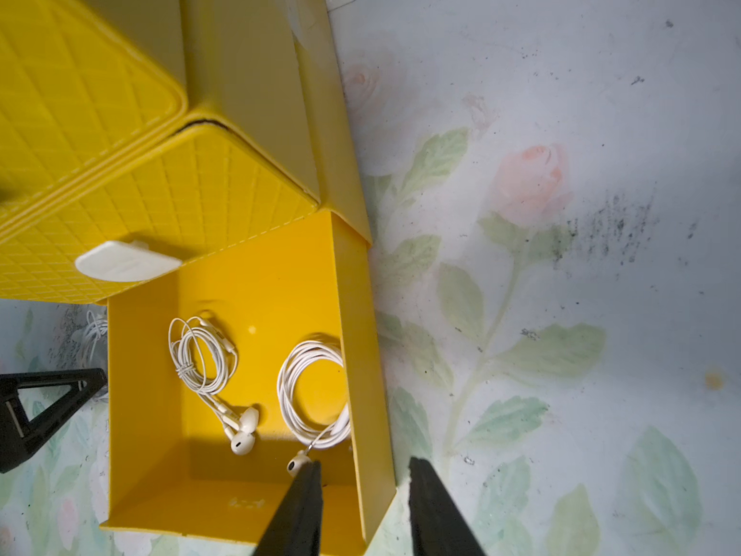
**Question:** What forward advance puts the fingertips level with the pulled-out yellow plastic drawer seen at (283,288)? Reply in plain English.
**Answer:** The pulled-out yellow plastic drawer seen at (283,288) lies ahead of the gripper tips, along the gripper axis, by 16.4 centimetres.

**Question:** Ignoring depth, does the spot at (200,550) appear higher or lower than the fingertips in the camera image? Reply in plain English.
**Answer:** In the camera image, the spot at (200,550) appears lower than the fingertips.

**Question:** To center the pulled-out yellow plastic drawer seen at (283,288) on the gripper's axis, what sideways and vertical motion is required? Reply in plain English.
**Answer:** The sideways and vertical offset from the gripper's axis to the pulled-out yellow plastic drawer seen at (283,288) is 5.9 centimetres to the left and 2.4 centimetres down.

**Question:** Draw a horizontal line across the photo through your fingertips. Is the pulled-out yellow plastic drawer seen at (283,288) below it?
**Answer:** No.

